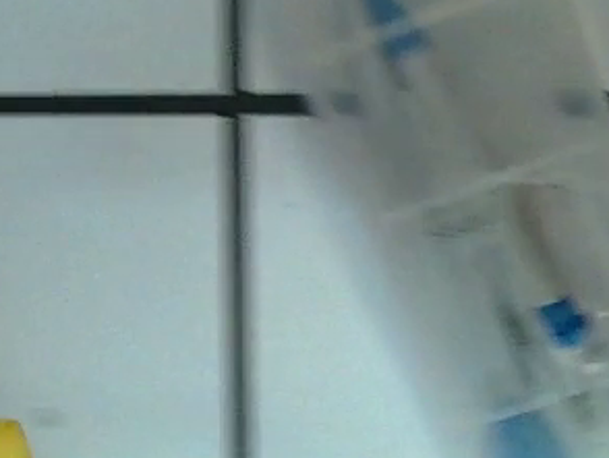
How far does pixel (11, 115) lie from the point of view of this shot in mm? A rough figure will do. 152 millimetres.
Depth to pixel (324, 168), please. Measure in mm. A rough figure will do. 143 millimetres.
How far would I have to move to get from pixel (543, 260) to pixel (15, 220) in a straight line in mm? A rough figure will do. 96 millimetres.
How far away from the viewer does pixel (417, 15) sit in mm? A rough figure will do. 136 millimetres.
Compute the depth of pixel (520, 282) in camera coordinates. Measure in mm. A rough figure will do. 140 millimetres.
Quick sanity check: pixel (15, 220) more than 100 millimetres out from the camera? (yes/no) Yes.
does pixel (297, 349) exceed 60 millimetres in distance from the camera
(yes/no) Yes.
